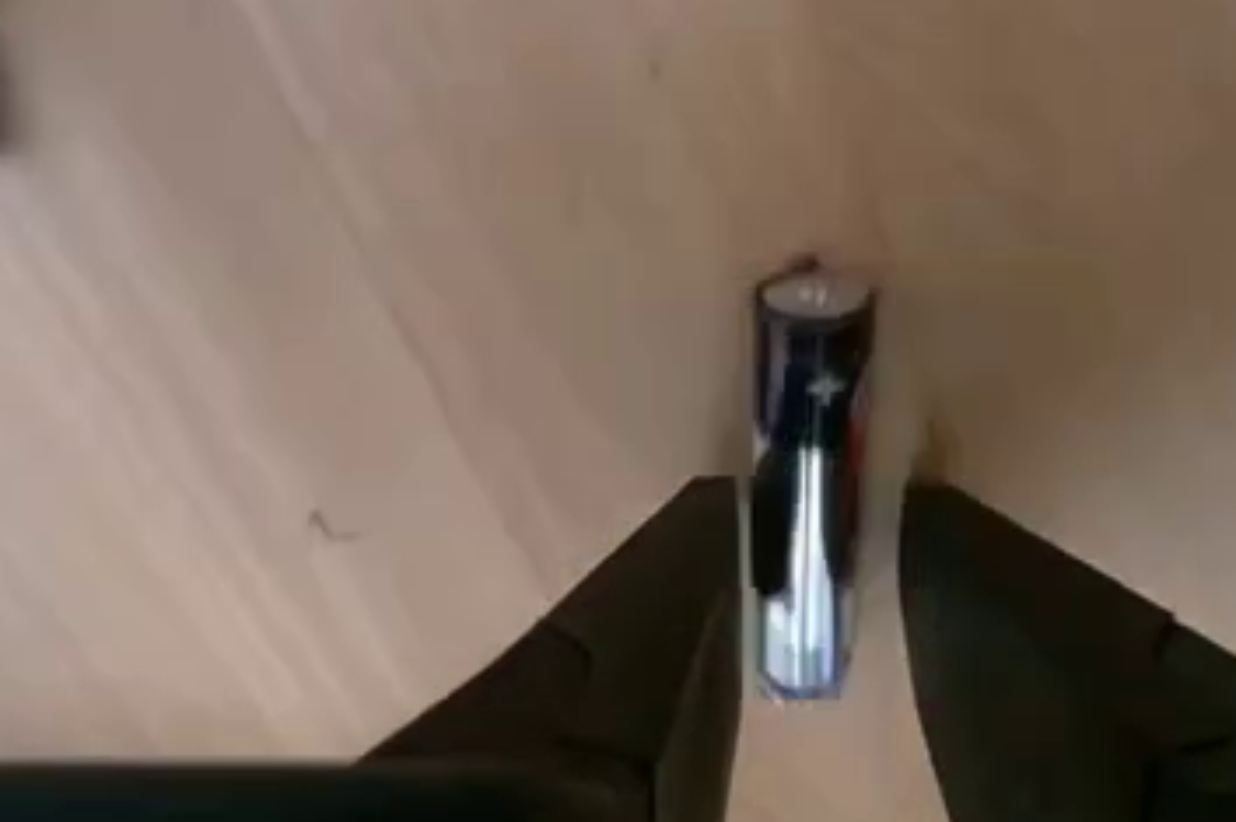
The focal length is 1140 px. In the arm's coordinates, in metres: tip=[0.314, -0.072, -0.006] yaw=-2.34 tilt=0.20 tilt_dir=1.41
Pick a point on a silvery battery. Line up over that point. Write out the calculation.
Silvery battery: at (803, 449)
Where the gripper would land: (843, 532)
Gap right in the image ≈ -0.003 m
Gap up in the image ≈ 0.012 m
Image right, in the arm's axes = (cos(yaw), sin(yaw)) = (cos(-2.34), sin(-2.34)) = (-0.696, -0.718)
Image up, in the arm's axes = (-sin(yaw), cos(yaw)) = (0.718, -0.696)
Move = gap right × image right + gap up × image up = -0.003 × (-0.696, -0.718) + 0.012 × (0.718, -0.696) = (0.011, -0.006) m
Goal = tip + move = (0.314, -0.072) + (0.011, -0.006) = (0.325, -0.078) m
Distance to move = √(0.011² + (-0.006)²) = 0.013 m
Lined up already (within 0.02 m)? 0.013 < 0.02, so yes
